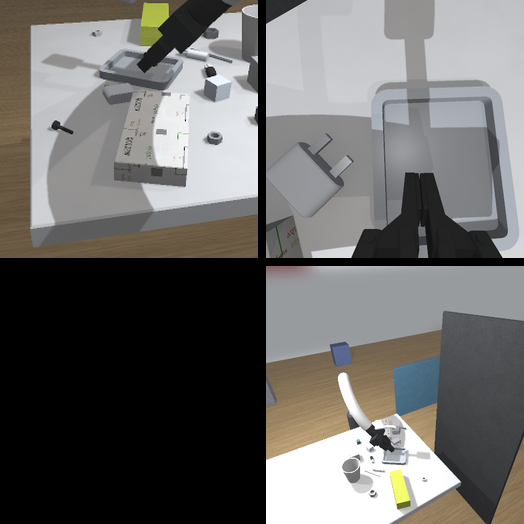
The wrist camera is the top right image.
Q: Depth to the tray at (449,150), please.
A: ~11.9cm.
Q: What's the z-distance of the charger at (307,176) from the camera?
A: ~10.4cm.
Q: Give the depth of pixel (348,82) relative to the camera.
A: ~12.9cm.
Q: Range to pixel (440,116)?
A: ~12.2cm.
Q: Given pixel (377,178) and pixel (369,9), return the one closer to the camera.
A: Pixel (377,178).
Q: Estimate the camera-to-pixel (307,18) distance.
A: ~13.6cm.
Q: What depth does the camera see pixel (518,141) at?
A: ~12.2cm.
